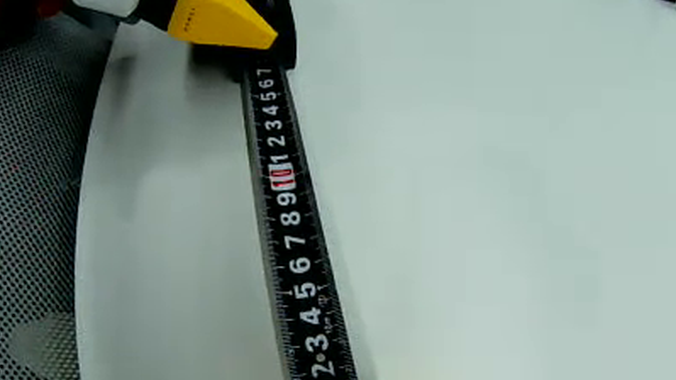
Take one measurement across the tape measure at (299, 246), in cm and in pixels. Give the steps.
Physical span ~ 2.2 cm
Edges: (264, 252), (324, 242)
Apparent span = sqrt((324 - 264)**2 + (252 - 242)**2) = 61 px
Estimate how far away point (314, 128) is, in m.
0.173
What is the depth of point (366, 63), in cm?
18.7
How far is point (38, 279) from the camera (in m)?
0.154
